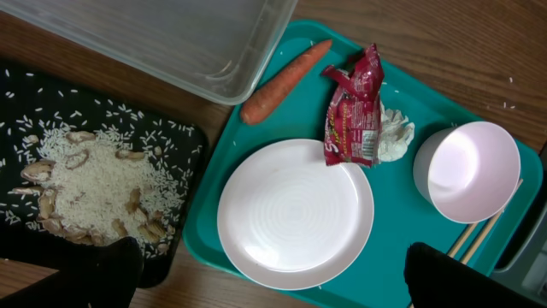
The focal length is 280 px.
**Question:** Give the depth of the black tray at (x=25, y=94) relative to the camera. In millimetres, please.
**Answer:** 284 millimetres, roughly.

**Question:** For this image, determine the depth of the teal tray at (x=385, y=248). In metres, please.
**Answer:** It's 0.373 metres away.

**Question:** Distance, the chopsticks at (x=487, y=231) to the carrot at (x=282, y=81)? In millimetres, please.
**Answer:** Estimated: 355 millimetres.

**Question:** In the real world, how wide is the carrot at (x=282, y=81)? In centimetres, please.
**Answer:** About 2.3 centimetres across.

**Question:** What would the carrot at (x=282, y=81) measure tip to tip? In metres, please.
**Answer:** 0.126 metres, roughly.

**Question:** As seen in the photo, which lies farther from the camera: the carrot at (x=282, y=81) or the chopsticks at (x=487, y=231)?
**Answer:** The chopsticks sits farther back.

